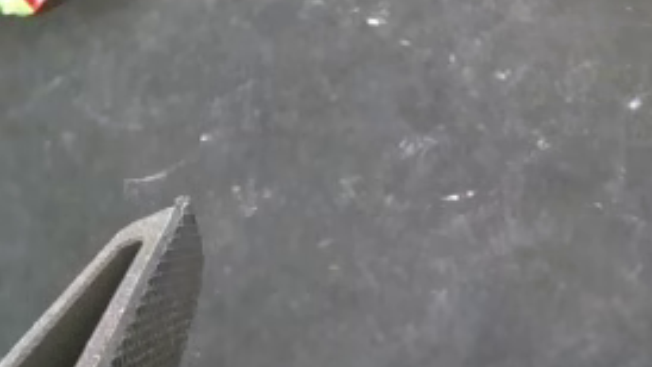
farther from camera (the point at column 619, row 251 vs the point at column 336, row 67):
the point at column 336, row 67
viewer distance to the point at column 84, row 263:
30.5 cm
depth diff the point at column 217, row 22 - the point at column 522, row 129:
7.8 cm
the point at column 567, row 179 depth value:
26.7 cm
